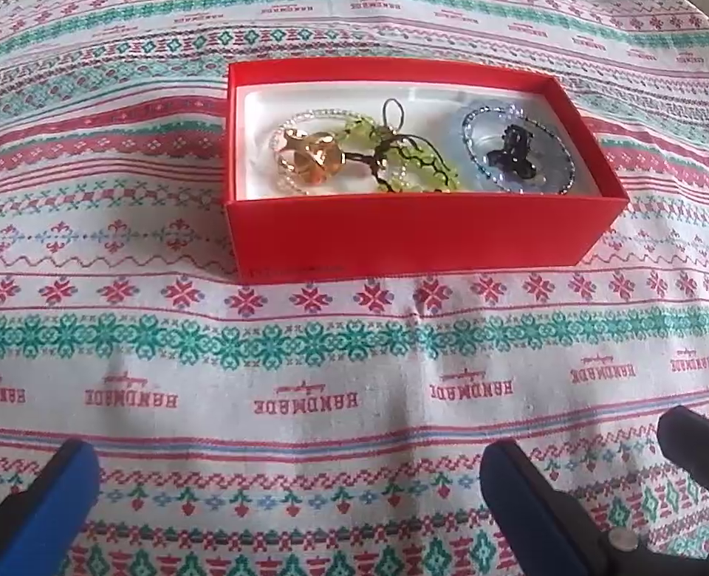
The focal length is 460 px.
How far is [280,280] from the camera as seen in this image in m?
0.201

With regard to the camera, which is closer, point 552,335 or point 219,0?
point 552,335

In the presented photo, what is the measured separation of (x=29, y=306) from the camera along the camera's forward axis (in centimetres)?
15.9

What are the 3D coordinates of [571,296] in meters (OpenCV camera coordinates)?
(0.112, 0.003, 0.215)

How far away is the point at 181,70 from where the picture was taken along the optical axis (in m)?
0.248

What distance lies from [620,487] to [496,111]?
189 mm

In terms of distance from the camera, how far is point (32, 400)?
0.148 meters

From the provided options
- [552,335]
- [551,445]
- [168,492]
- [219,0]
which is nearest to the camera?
[168,492]

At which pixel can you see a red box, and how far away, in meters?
(423, 237), 0.188 meters

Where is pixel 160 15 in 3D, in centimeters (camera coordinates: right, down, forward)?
(-15.0, -23.1, 30.4)

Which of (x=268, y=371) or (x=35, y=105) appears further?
(x=35, y=105)

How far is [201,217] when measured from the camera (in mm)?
207

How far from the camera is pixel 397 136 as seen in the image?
18.3cm

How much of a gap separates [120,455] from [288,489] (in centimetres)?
6.5

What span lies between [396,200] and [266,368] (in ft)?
0.276

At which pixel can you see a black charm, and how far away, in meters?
(515,155), 0.200 meters

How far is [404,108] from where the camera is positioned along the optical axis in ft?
0.708

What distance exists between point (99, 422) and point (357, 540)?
10.9 cm

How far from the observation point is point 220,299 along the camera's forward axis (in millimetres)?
193
